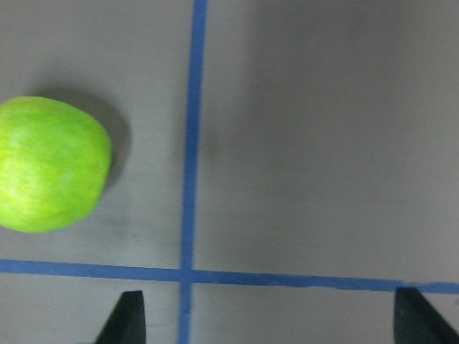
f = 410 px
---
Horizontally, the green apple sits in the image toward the left.
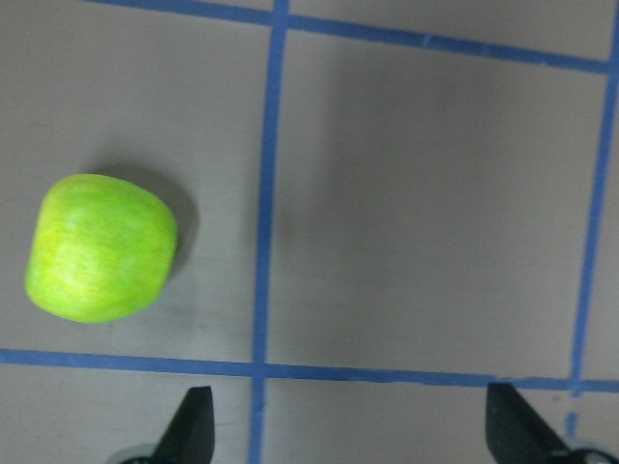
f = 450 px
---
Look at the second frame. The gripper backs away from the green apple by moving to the right.
